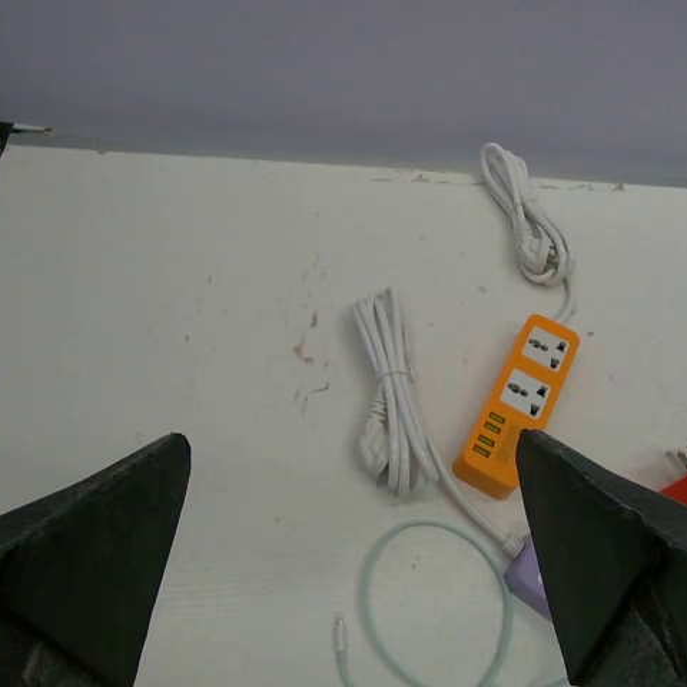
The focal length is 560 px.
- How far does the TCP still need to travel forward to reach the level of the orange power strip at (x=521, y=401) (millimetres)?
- About 179 mm.
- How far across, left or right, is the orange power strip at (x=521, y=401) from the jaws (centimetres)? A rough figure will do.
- From here, 12 cm right.
